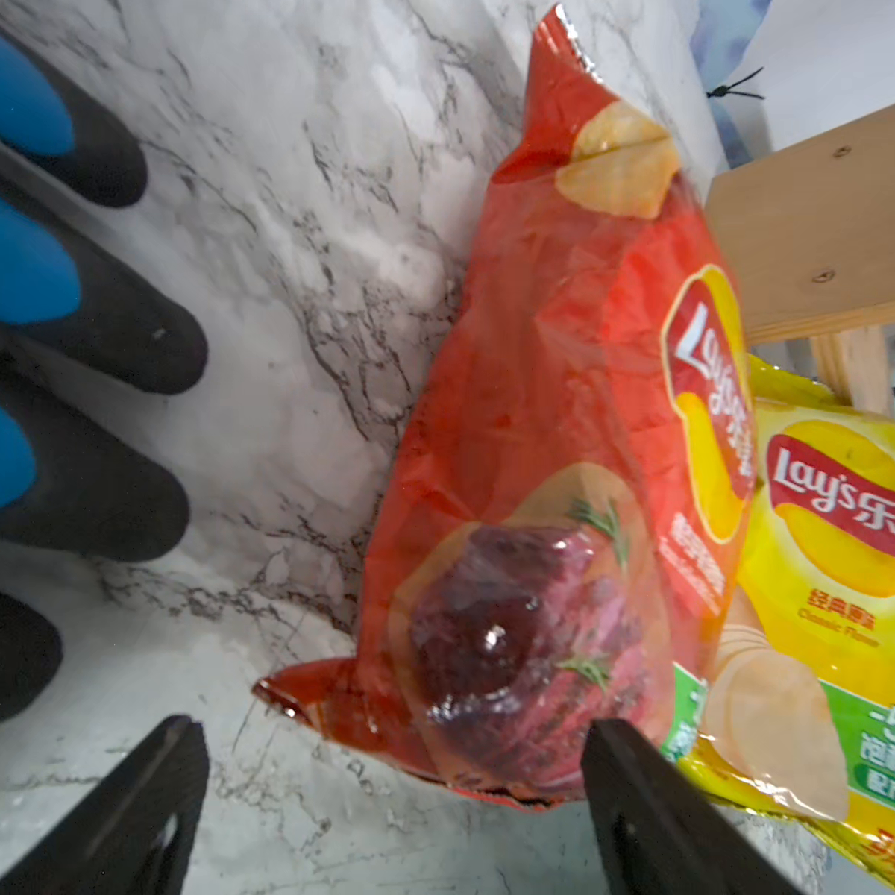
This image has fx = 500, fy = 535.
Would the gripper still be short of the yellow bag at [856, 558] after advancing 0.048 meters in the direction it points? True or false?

True.

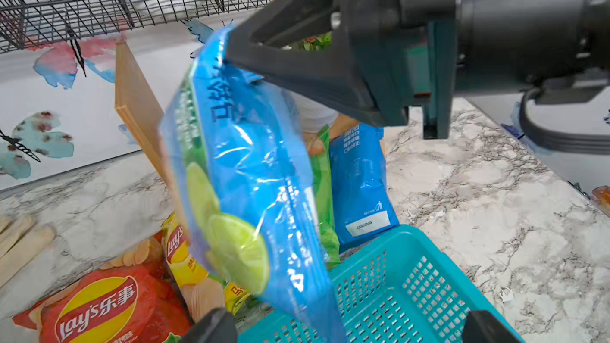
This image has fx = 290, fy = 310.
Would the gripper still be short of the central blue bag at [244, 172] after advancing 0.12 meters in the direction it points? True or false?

False.

